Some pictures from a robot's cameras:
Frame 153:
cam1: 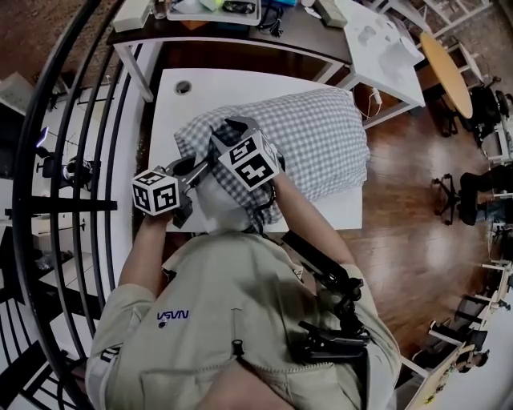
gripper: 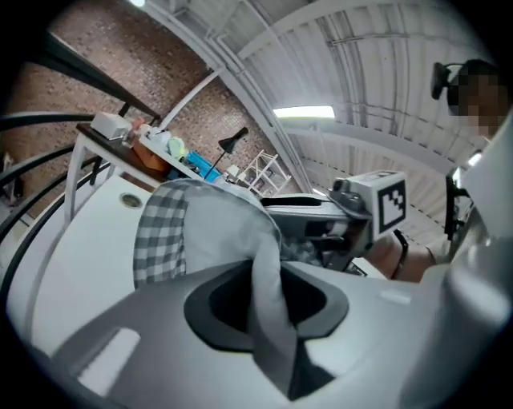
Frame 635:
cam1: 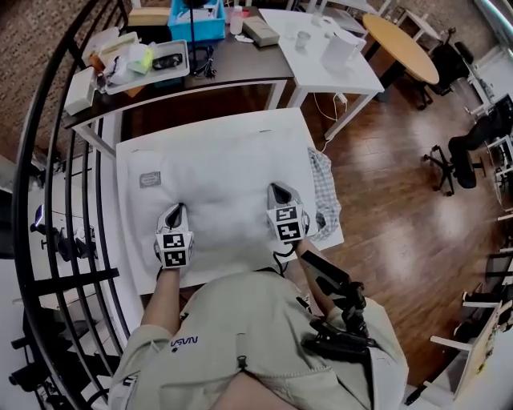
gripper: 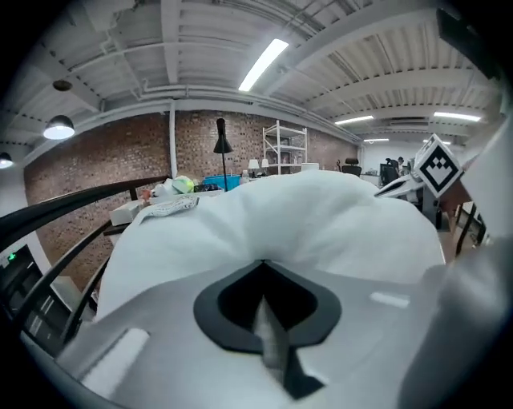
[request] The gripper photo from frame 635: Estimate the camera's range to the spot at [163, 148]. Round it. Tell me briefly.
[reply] 2.0 m or so.
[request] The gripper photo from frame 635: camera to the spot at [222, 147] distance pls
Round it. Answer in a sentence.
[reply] It's 0.7 m away.
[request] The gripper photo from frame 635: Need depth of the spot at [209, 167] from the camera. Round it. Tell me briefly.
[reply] Around 2.6 m.
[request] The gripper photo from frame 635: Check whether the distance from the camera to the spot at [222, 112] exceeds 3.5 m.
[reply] no
